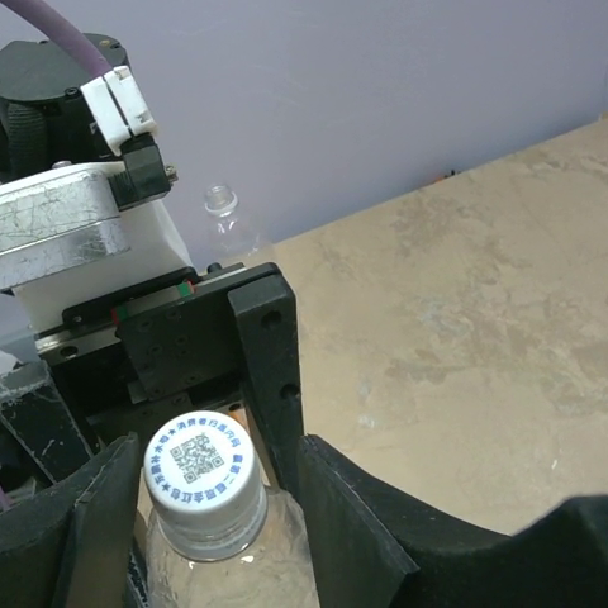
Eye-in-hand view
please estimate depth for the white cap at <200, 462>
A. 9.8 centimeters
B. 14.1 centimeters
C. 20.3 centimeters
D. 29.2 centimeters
B
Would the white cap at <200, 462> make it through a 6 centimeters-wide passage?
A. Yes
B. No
A
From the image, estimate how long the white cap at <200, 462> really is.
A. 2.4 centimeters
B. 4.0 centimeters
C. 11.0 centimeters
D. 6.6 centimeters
B
